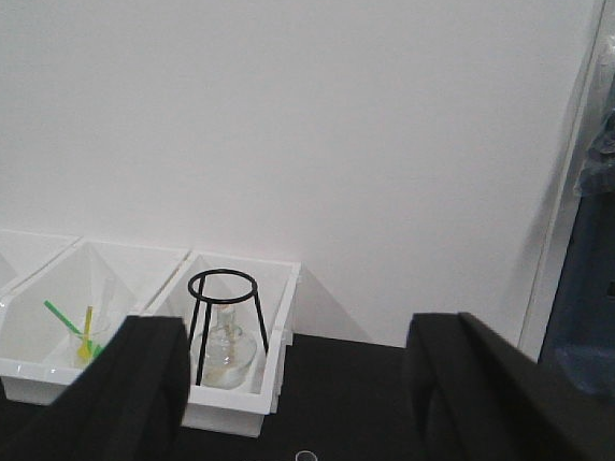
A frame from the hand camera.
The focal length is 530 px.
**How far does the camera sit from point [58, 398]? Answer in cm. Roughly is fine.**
Around 9 centimetres.

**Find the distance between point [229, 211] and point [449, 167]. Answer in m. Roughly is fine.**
Around 0.29 metres.

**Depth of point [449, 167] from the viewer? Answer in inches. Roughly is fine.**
Around 26 inches.

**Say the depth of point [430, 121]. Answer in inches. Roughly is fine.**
Around 26 inches.

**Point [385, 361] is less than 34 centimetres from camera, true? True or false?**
False.

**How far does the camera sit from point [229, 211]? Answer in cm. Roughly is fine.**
Around 72 centimetres.

